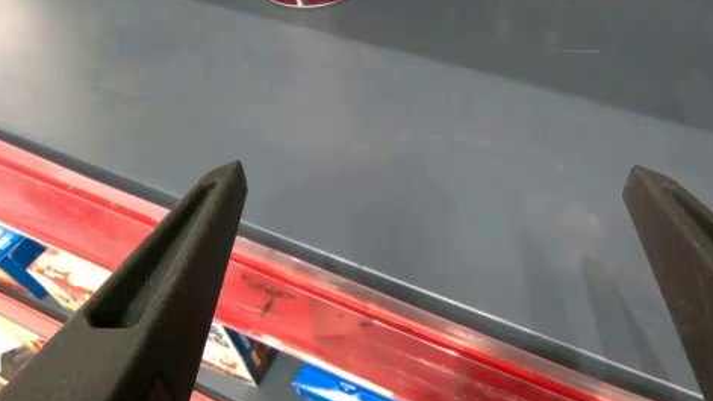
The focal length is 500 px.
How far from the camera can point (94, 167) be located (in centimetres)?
21.9

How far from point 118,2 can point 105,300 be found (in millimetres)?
281

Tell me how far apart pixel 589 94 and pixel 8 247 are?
0.630 meters

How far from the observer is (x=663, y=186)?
0.343ft

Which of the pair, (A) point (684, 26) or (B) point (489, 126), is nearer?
(B) point (489, 126)

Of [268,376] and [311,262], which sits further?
[268,376]

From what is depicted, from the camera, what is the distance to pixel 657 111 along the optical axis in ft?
0.735

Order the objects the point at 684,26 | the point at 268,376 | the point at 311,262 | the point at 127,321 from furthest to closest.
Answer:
1. the point at 268,376
2. the point at 684,26
3. the point at 311,262
4. the point at 127,321

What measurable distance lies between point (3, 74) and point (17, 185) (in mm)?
71

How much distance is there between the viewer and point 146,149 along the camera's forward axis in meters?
0.225

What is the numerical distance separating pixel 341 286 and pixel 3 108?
7.46 inches

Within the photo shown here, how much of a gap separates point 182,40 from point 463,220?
18.8cm

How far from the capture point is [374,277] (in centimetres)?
17.7

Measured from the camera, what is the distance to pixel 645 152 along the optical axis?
0.680 ft

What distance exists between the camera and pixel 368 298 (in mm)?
173

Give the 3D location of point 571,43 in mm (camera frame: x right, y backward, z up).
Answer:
(119, -263, 88)

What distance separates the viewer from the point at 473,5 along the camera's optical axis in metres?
0.293

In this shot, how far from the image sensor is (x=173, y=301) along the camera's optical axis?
0.276ft

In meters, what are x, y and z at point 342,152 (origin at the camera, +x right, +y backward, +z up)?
(-0.005, -0.218, 0.021)

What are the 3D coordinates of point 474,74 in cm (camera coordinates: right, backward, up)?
(6.1, -24.8, 6.4)

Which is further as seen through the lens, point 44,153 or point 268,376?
point 268,376

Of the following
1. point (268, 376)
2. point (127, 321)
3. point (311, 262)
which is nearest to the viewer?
point (127, 321)

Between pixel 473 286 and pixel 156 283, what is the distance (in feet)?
0.376
